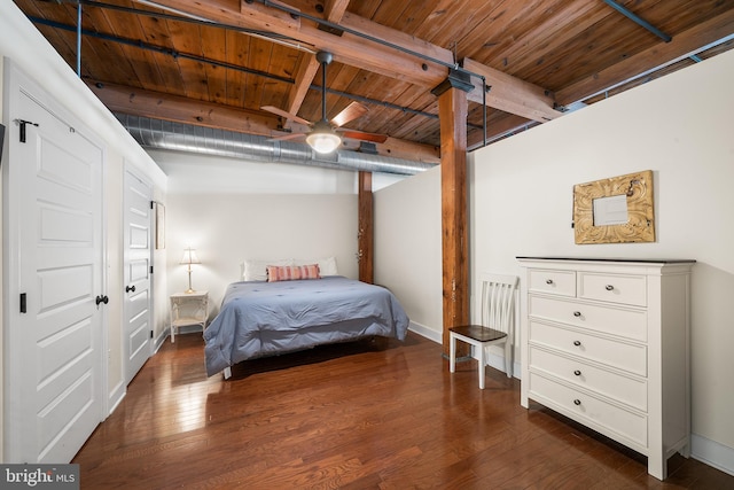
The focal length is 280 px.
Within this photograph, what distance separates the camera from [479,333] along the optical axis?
8.66 feet

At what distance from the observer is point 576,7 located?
7.24 ft

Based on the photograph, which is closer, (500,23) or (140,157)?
(500,23)

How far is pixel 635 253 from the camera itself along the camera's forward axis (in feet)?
6.24

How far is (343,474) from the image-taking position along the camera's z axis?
1573mm

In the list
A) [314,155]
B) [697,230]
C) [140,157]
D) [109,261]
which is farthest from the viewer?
[314,155]

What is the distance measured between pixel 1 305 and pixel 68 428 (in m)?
0.91

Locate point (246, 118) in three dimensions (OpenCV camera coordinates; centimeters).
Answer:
(-168, -175, 394)

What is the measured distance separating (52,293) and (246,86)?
2821 millimetres

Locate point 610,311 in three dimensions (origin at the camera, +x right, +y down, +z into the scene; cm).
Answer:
(146, 40, 170)

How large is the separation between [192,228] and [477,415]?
443 centimetres

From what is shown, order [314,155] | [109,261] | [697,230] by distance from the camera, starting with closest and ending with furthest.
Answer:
[697,230], [109,261], [314,155]

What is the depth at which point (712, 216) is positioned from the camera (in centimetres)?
159

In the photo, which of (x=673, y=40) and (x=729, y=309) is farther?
(x=673, y=40)

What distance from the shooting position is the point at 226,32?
2.46m

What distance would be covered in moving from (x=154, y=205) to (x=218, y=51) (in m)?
1.93

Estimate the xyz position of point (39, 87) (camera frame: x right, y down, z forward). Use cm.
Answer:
(-165, -79, 143)

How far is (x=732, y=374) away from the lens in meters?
1.53

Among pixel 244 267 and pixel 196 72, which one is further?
pixel 244 267

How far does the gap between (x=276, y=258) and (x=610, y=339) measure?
14.4 feet

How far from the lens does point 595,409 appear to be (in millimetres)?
1768

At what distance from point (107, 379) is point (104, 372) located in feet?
0.22

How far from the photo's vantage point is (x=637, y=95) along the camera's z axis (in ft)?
6.22
